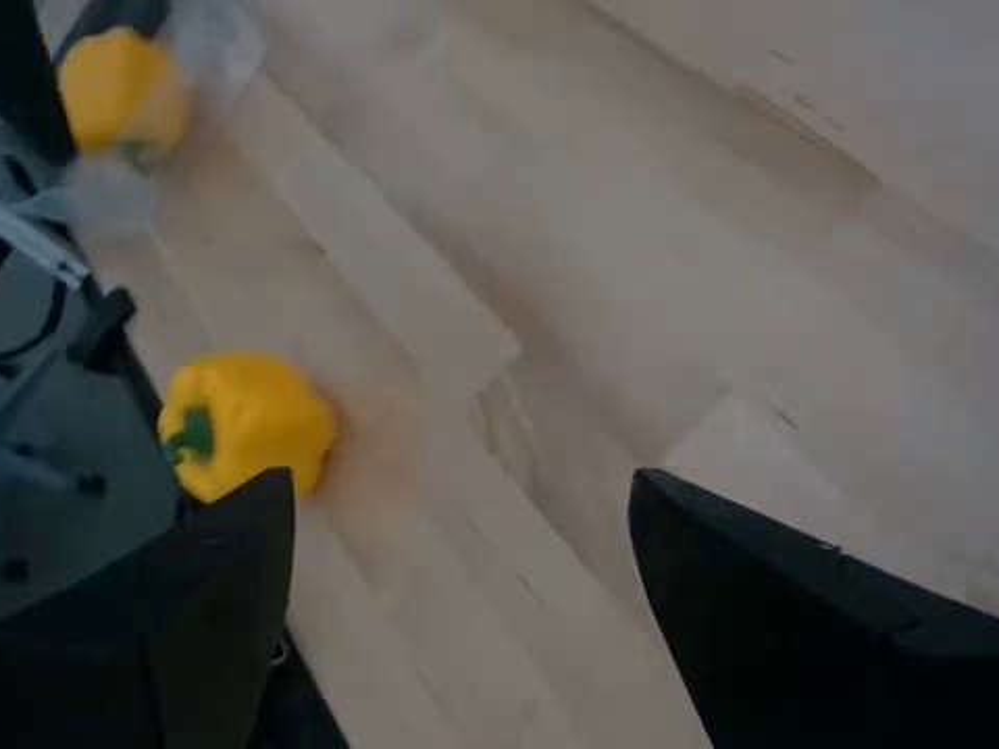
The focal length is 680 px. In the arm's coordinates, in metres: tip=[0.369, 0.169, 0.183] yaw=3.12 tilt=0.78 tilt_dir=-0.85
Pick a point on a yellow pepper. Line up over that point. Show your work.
Yellow pepper: pixel (244, 417)
Spot straight below the gripper: (701, 501)
Error right in the image ≈ -0.172 m
Error up in the image ≈ 0.036 m
Image right, in the arm's axes = (cos(yaw), sin(yaw)) = (cos(3.12), sin(3.12)) = (-1.000, 0.022)
Image up, in the arm's axes = (-sin(yaw), cos(yaw)) = (-0.022, -1.000)
Move = error right · image right + error up · image up = -0.172 · (-1.000, 0.022) + 0.036 · (-0.022, -1.000) = (0.171, -0.040) m
Goal = tip + move = (0.369, 0.169) + (0.171, -0.040) = (0.540, 0.129) m
Distance to move = √(0.171² + (-0.040)²) = 0.176 m
Lined up before moving (within 0.02 m)? 0.176 ≥ 0.02, so no
